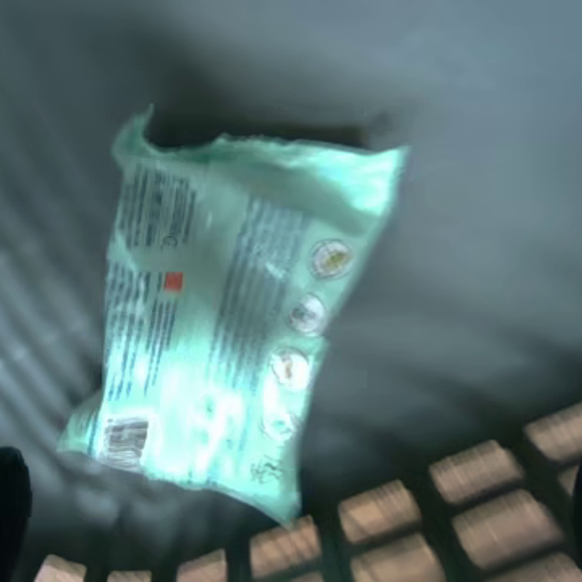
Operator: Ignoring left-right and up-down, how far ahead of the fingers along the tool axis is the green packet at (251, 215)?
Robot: 7.1 cm
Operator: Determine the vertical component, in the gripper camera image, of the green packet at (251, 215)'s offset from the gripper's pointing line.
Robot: Up: 2.7 cm
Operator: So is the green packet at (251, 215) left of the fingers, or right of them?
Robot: Left
